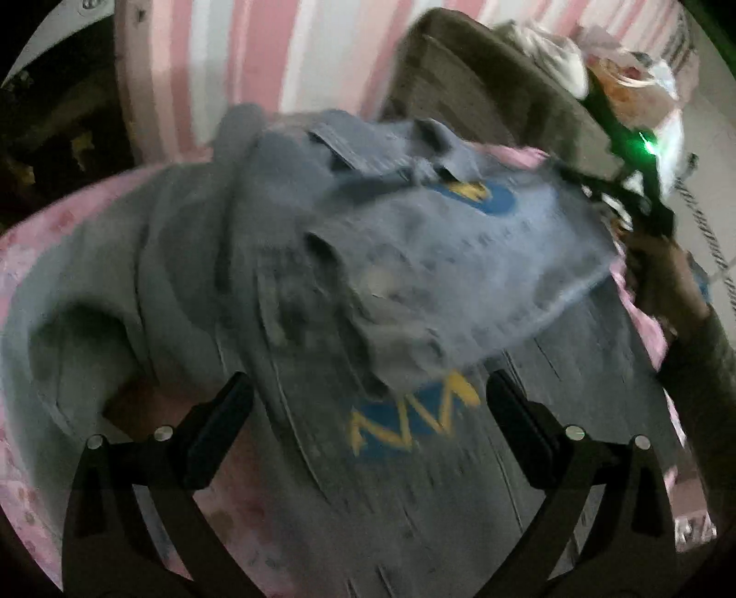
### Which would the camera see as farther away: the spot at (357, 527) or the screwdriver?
not in this picture

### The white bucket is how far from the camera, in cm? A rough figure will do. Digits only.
not visible

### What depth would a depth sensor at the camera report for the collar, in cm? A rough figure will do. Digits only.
21

